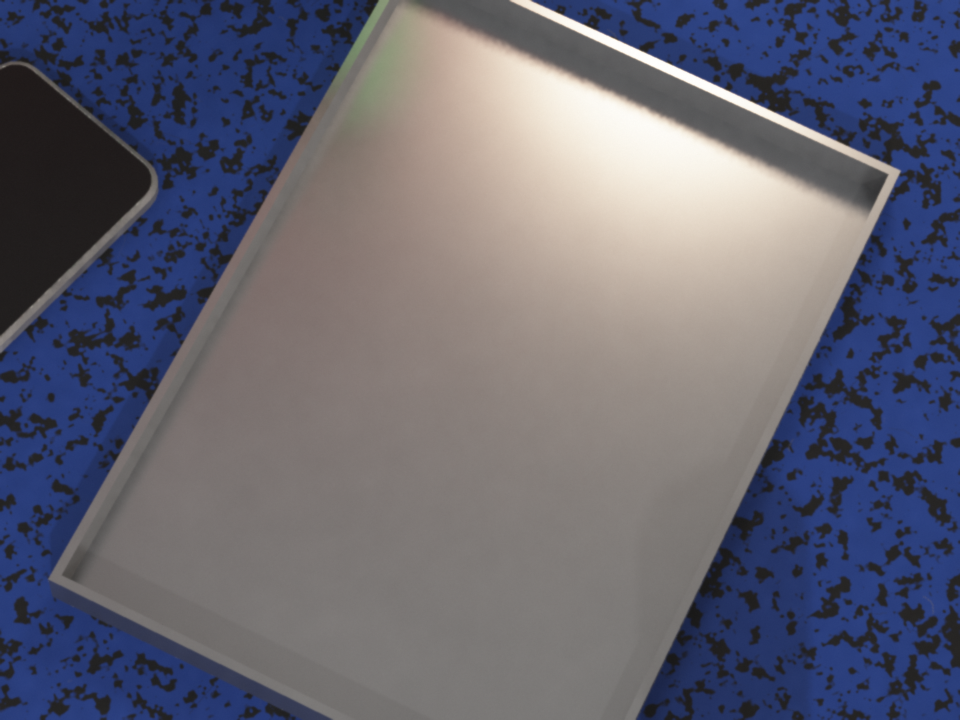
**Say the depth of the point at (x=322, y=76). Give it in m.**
1.076m

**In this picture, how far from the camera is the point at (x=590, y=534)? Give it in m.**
1.016m

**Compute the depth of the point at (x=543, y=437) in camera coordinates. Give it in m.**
1.028m

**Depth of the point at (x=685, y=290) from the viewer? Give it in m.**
1.051m

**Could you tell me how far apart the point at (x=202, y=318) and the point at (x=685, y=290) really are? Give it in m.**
0.165m

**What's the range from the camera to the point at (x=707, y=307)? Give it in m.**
1.049m

